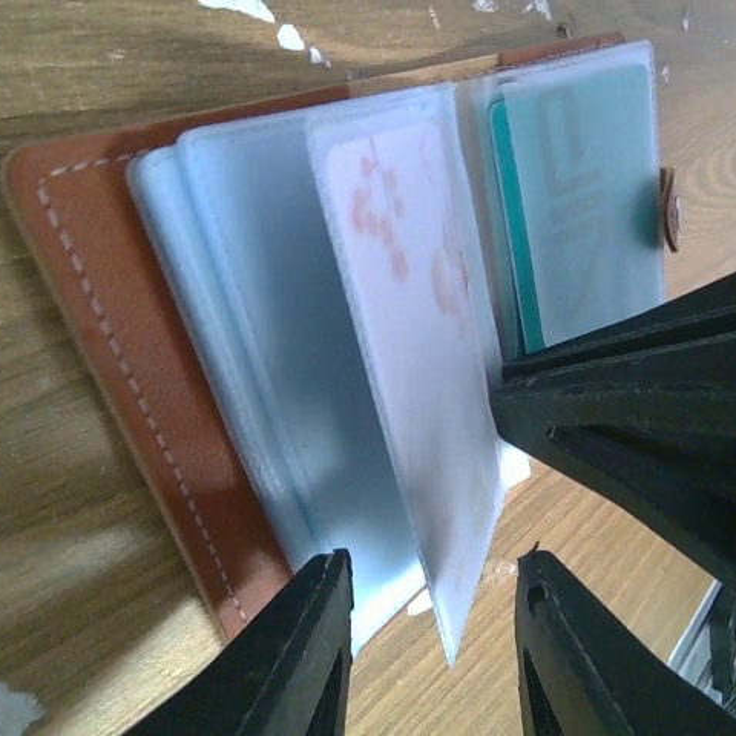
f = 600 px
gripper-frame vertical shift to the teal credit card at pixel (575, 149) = Up by 58 mm.
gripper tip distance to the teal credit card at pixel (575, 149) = 108 mm.
